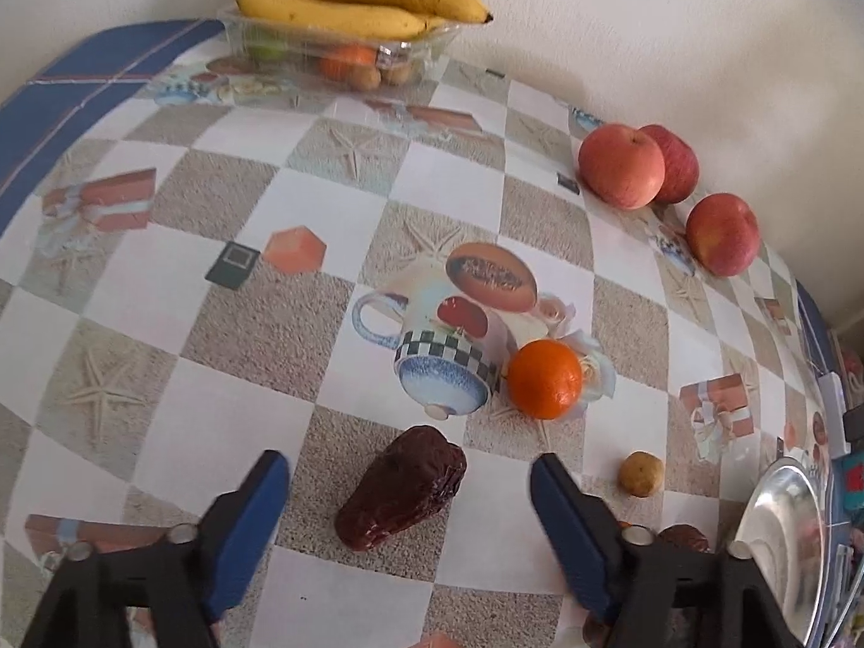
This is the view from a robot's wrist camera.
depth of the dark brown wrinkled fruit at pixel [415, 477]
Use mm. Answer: Roughly 133 mm
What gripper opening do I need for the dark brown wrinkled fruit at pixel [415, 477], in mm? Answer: Roughly 29 mm
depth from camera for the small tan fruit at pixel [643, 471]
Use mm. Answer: Roughly 165 mm
